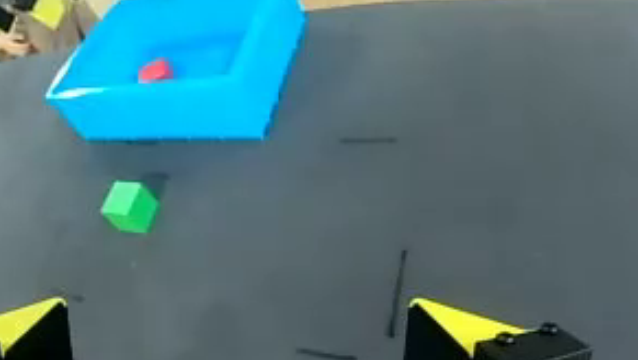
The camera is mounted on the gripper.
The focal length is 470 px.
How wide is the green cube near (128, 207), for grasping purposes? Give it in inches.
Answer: 1.7 inches.
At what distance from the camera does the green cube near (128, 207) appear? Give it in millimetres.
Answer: 356 millimetres.
